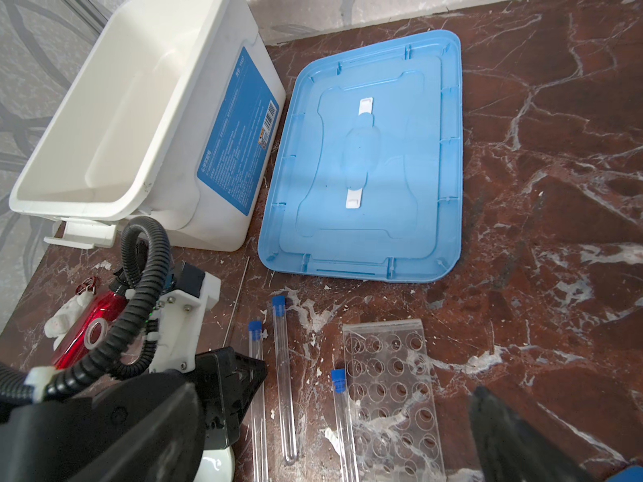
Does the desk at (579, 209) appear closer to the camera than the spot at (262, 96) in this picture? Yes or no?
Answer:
yes
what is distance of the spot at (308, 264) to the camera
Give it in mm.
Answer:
340 mm
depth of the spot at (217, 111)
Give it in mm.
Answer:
322 mm
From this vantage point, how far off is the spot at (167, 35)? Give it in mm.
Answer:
436 mm
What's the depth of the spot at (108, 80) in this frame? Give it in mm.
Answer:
405 mm
